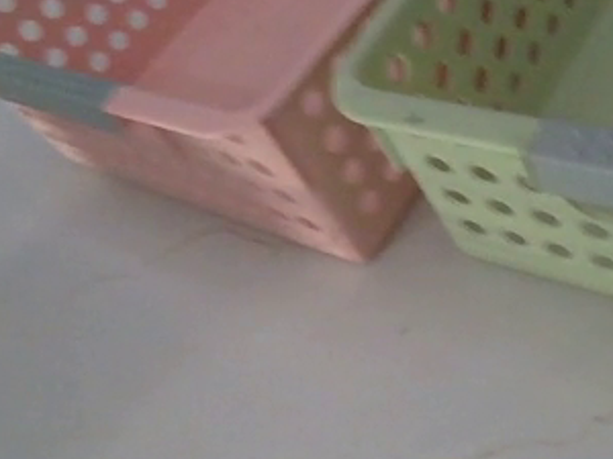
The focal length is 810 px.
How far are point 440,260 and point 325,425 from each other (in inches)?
2.67

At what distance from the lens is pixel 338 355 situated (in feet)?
0.870

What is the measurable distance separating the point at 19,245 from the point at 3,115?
0.113 m

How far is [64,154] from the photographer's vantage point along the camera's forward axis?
1.328 feet

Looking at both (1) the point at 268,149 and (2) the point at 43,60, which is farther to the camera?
(2) the point at 43,60

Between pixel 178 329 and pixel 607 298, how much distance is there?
15.8cm

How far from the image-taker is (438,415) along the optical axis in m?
0.234

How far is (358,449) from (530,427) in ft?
0.175

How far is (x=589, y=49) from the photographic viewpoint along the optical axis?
0.970 feet

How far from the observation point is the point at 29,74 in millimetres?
293

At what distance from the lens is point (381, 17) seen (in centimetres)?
22.4

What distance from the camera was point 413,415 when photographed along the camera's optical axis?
0.238 meters

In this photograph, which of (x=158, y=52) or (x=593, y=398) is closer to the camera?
(x=593, y=398)

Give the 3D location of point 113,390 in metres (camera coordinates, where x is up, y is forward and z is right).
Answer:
(-0.060, 0.303, -0.070)

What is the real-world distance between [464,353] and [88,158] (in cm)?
21.3

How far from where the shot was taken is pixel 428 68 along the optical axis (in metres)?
0.238

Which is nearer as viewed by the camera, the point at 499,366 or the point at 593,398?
the point at 593,398

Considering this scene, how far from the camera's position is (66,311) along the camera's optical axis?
34.4 centimetres

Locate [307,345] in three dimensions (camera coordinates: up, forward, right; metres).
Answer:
(-0.040, 0.274, 0.001)

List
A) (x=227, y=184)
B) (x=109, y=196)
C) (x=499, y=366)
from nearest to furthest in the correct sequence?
(x=499, y=366) < (x=227, y=184) < (x=109, y=196)

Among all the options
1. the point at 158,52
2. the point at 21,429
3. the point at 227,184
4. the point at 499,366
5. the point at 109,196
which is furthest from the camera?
the point at 158,52

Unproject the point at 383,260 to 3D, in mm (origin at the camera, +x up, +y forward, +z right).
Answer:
(-11, 282, 27)

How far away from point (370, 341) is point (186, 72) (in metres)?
0.200
